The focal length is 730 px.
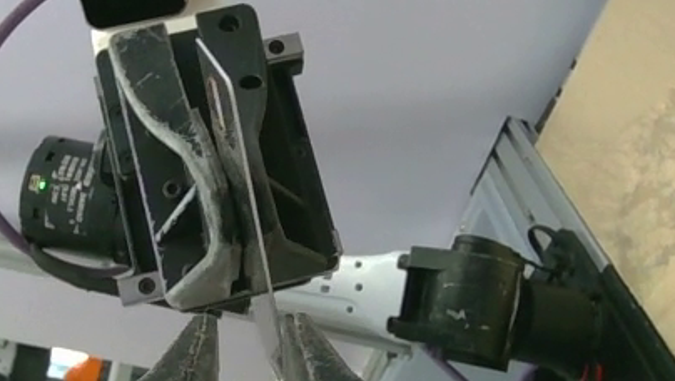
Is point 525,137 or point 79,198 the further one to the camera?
point 525,137

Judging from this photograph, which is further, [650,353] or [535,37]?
[535,37]

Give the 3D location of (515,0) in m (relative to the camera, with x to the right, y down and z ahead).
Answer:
(0.167, -0.180, 0.734)

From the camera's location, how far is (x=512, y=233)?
2.400 ft

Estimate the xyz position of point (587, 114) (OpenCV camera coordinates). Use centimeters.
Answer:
(21.3, -6.4, 66.1)

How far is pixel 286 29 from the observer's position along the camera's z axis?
72.5 centimetres

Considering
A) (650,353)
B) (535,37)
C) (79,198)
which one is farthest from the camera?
(535,37)

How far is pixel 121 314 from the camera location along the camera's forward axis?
1.07 meters

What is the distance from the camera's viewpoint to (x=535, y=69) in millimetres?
771

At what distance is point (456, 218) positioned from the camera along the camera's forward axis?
85.5 cm

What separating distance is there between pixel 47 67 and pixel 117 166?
1.729 ft

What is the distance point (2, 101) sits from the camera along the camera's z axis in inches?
28.94

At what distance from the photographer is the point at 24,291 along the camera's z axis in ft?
3.40

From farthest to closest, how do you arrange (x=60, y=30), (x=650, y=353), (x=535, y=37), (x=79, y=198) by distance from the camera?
(x=535, y=37), (x=60, y=30), (x=650, y=353), (x=79, y=198)

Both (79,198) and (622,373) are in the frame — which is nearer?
(79,198)

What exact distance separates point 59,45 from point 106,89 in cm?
50.0

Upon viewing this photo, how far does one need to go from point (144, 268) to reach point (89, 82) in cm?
53.2

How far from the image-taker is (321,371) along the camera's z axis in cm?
10.5

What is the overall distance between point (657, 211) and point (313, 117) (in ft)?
1.18

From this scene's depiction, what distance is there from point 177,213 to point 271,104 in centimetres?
5.6

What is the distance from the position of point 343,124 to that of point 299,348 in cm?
67.3

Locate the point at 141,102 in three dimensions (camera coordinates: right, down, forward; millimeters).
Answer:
(-64, -28, 233)

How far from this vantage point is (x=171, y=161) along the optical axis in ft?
0.81
